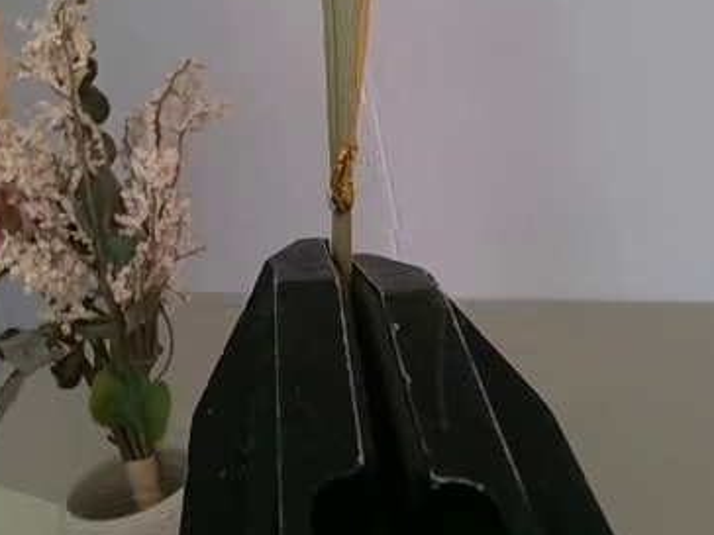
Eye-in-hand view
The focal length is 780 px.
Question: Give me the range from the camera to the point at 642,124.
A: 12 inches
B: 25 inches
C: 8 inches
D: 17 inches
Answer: B

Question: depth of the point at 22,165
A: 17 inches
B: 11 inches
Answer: B

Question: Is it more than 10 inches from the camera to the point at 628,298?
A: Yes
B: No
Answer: A

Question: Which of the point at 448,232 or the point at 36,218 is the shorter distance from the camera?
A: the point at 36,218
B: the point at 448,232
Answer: A

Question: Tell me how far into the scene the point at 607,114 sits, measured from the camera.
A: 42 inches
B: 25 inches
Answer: B

